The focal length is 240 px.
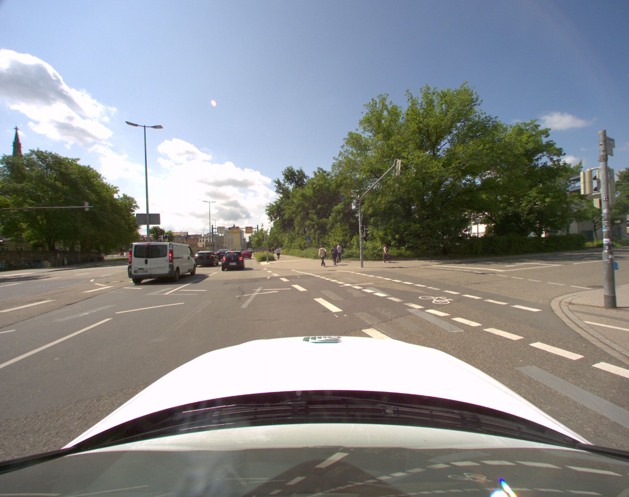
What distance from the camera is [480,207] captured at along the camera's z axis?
1029 inches

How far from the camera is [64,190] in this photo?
33.6 m

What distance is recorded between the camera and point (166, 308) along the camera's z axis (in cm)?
626

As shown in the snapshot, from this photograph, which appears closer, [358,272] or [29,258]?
[358,272]

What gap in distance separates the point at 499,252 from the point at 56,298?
32.2 m

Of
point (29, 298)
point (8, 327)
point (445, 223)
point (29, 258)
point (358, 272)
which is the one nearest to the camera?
point (8, 327)

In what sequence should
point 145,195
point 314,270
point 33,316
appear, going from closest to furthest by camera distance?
point 33,316 → point 314,270 → point 145,195

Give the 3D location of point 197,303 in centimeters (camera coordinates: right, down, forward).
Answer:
(-350, 160, 677)

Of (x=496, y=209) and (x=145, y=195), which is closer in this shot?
(x=145, y=195)

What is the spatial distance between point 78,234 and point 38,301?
122 feet

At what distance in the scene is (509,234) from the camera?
2723 cm

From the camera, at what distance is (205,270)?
19165 millimetres

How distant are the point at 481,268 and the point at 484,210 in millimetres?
16284

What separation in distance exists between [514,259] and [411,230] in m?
8.51

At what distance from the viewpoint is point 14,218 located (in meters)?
29.0

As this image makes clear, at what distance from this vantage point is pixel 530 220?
25.7m

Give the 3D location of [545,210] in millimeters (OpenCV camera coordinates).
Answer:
(25061, -4038, 26022)

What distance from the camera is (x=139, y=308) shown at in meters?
6.29

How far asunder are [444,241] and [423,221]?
2856 millimetres

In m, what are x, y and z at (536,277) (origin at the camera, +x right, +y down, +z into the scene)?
(9.32, 1.27, 10.08)

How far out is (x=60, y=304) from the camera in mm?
6997

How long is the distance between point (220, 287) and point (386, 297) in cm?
655
